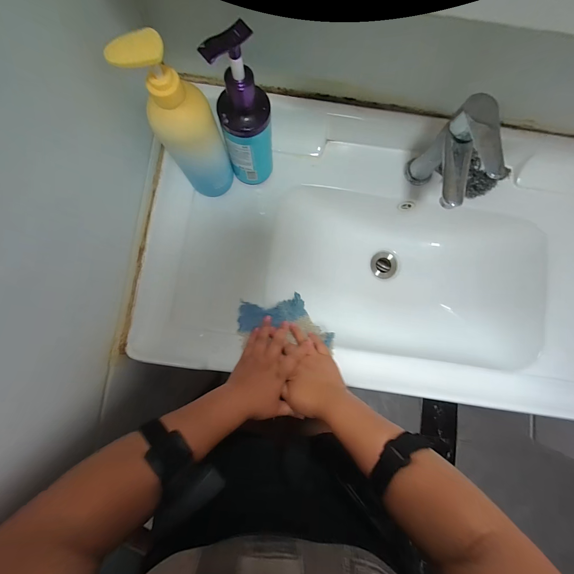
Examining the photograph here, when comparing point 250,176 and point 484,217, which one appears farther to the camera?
point 484,217

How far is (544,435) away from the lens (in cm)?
66.5

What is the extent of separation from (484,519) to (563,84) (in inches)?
20.57

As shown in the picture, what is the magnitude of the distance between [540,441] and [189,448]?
33.26 inches

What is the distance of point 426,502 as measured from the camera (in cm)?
26.5

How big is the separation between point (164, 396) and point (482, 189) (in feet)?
2.28

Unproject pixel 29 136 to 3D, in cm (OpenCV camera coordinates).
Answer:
(-26.7, -15.6, 28.3)

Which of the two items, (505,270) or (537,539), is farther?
(537,539)

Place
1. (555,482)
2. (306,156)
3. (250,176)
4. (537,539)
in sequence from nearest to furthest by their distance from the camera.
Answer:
(250,176), (306,156), (555,482), (537,539)

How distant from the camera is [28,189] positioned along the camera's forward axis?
0.29 meters

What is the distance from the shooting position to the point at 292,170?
1.683ft

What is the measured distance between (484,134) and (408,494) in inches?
16.60

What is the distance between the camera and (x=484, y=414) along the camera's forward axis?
3.959 ft

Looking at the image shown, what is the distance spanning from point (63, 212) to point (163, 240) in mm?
138

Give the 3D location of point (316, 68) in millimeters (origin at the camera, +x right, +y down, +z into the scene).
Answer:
(47, -345, 433)

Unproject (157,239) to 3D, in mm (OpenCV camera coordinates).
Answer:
(-214, -78, 452)

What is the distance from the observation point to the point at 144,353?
0.41 metres

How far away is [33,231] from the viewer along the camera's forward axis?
0.996 feet

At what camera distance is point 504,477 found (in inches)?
47.41

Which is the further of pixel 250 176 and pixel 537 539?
pixel 537 539

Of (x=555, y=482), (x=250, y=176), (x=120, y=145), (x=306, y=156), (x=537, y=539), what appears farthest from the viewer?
(x=537, y=539)

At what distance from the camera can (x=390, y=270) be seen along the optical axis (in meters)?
0.61

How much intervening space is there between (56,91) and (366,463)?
54.4 cm
